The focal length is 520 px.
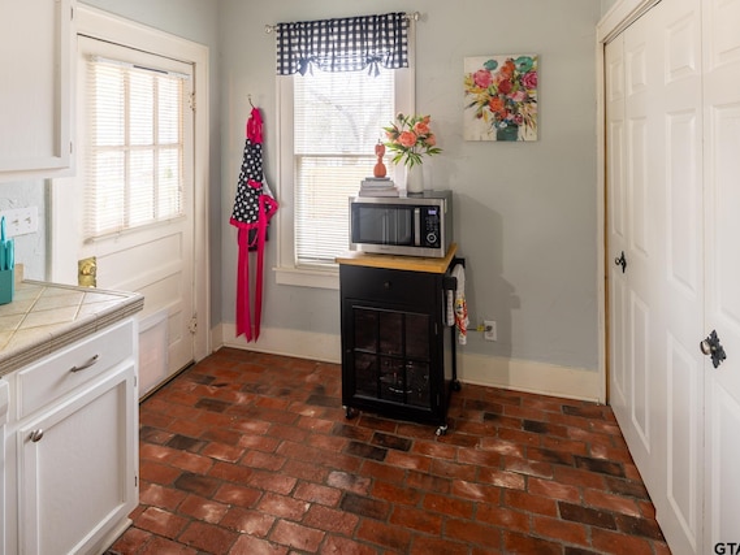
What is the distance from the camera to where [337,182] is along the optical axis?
332cm

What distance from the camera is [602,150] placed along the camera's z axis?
9.17 ft

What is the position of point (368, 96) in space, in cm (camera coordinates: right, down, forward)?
(-1, -110, 316)

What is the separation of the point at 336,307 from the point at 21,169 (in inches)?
81.6

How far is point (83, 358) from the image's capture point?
1584 mm

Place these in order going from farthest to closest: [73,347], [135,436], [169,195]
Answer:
[169,195], [135,436], [73,347]

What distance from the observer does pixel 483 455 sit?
243 centimetres

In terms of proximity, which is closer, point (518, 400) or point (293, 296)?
point (518, 400)

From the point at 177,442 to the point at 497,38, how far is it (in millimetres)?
2731

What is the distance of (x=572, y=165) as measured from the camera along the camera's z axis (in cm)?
288

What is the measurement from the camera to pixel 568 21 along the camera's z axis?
2789 millimetres

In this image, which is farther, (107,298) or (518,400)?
(518,400)

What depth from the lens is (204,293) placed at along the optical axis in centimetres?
351

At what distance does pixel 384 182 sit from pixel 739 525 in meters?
2.08

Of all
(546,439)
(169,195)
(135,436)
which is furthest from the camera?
(169,195)

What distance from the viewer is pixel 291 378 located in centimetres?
326

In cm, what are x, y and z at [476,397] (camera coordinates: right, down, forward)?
(62, 70, 304)

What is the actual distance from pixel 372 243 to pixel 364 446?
103 cm

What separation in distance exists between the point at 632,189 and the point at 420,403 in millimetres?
1420

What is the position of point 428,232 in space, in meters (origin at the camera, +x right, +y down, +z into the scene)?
(0.30, -0.23, 2.62)

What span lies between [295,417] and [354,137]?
171cm

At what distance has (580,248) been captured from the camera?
115 inches

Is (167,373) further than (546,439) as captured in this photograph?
Yes
